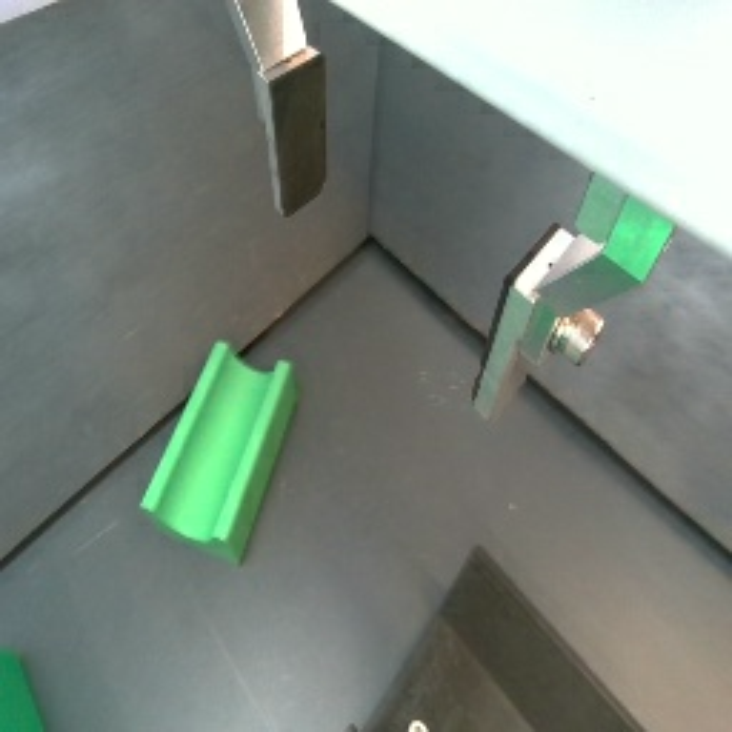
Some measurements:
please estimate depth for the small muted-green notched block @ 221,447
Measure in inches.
around 12.0 inches
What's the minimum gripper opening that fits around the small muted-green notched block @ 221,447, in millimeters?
around 65 millimeters
